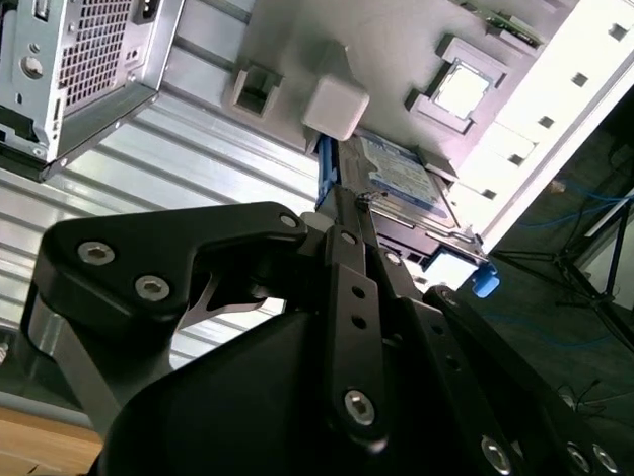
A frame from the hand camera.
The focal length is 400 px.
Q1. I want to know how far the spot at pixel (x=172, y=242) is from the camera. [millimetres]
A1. Roughly 86 millimetres

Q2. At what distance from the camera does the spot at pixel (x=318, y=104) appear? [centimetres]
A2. Roughly 20.3 centimetres

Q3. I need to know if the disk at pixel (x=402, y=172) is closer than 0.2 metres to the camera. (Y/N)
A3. N

